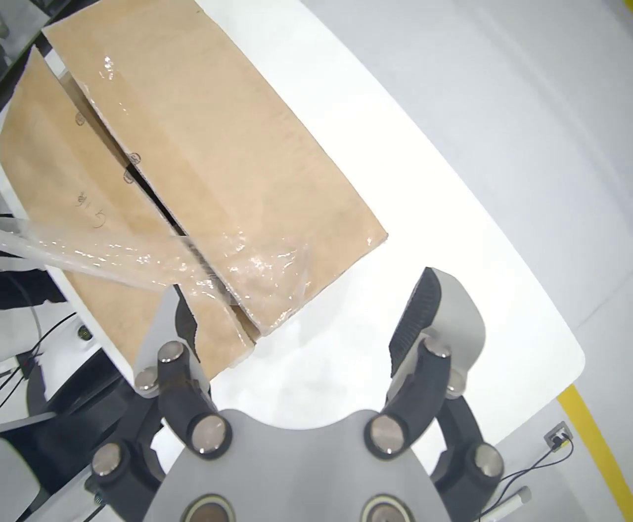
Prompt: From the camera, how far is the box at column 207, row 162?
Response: It's roughly 17.3 centimeters from the lens.

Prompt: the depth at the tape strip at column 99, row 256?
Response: The camera is 18.3 centimeters from the tape strip at column 99, row 256.

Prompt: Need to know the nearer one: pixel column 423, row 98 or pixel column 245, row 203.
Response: Pixel column 245, row 203.

